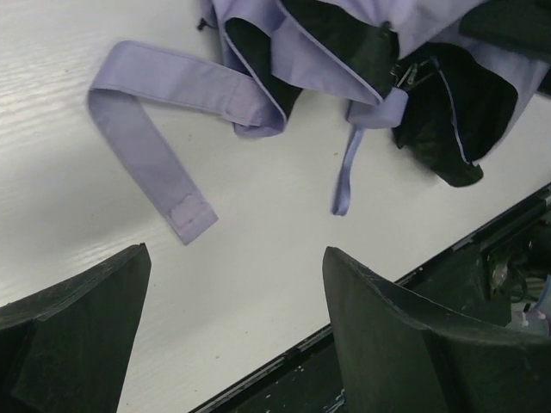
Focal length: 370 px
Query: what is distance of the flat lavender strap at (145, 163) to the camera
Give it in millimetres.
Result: 232 mm or so.
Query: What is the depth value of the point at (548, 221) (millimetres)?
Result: 496 mm or so.
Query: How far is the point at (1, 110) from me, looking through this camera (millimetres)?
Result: About 188 mm.
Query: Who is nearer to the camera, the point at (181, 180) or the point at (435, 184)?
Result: It looks like the point at (181, 180) is nearer.
